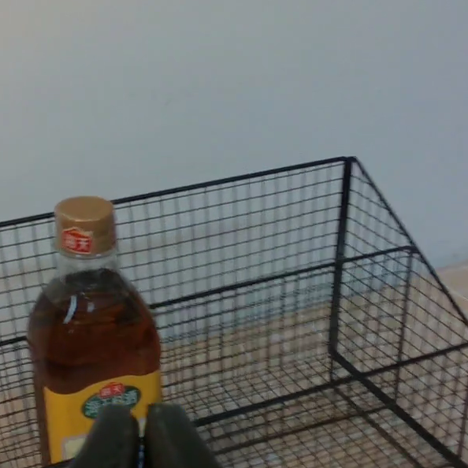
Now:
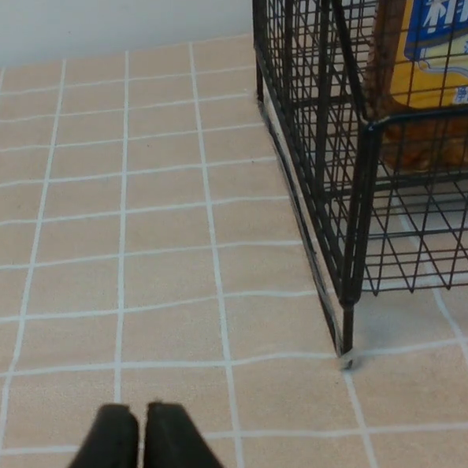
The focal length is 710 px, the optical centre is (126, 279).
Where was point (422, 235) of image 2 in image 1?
out of view
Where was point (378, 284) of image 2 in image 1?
out of view
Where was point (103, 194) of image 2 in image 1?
out of view
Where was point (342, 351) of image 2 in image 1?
out of view
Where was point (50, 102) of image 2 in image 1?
out of view
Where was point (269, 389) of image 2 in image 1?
out of view
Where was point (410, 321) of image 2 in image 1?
out of view
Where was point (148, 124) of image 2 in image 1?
out of view
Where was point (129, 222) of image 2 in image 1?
out of view
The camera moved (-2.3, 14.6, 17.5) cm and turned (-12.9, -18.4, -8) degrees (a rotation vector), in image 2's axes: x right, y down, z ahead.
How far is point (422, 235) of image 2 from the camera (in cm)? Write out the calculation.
In image 1: out of view, so can't triangulate
Depth by eye ≈ 36.2 cm
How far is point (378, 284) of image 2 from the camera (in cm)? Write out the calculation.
In image 1: out of view, so can't triangulate
Depth by eye ≈ 35.4 cm
